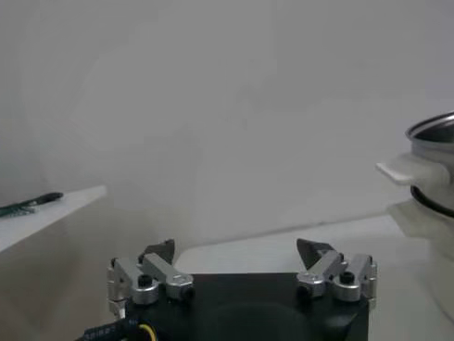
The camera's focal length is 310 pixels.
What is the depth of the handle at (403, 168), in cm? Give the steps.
Actual size ≈ 8.0 cm
Edge pixels: (376, 166), (449, 174)
Size in the image = √((449 − 376)² + (174 − 166)²) = 73 px
Distance = focal length × actual size ÷ size in the image = 310 × 8.0 ÷ 73 = 34.0 cm
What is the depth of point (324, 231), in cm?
66.3
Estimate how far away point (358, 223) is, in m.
0.659
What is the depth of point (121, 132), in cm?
72.2
